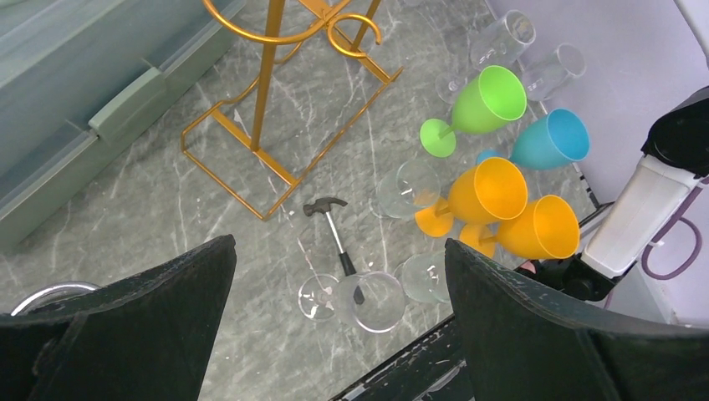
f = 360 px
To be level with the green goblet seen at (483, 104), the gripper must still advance 13.1 inches.
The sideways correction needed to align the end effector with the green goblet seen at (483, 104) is 7.0 inches right.
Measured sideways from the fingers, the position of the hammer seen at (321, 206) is 1.7 inches left.
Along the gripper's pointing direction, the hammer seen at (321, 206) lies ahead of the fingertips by 9.9 inches.
